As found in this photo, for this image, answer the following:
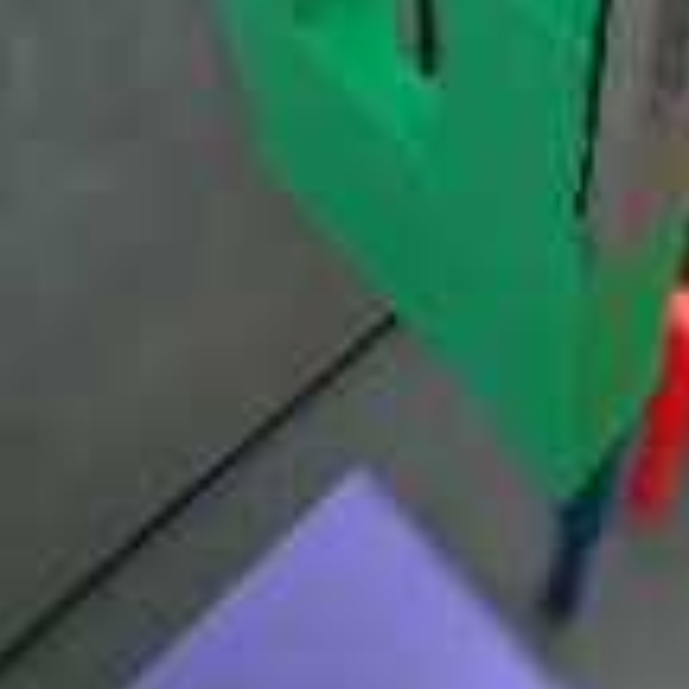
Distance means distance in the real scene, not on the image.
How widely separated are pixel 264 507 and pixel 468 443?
4.11 inches

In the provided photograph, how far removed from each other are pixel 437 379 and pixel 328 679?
0.181 meters

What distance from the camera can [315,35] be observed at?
18.9 centimetres

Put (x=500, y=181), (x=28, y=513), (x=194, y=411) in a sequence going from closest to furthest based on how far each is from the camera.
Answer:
1. (x=500, y=181)
2. (x=28, y=513)
3. (x=194, y=411)

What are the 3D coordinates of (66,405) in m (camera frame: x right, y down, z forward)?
(-0.120, 0.020, 0.460)

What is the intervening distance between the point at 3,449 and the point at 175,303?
0.090 m

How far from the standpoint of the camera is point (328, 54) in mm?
187

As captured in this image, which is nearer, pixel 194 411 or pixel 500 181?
pixel 500 181

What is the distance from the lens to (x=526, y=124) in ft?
0.456

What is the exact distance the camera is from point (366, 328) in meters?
0.542

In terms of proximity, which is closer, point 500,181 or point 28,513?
point 500,181

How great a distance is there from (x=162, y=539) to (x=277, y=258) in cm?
11.7

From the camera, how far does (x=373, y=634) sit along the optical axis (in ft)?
1.276

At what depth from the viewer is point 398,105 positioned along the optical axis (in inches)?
7.11

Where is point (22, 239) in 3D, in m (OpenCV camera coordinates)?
(-0.137, -0.035, 0.452)

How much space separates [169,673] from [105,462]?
108 mm

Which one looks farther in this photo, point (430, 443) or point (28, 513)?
point (430, 443)

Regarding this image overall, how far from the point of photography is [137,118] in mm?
480

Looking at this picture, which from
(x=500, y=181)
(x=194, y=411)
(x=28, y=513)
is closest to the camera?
(x=500, y=181)

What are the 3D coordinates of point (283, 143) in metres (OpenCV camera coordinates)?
(-0.013, -0.033, 0.223)

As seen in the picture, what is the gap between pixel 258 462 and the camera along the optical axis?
0.504 metres

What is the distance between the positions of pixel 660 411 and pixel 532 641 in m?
0.097

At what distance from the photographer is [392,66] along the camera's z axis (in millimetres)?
185
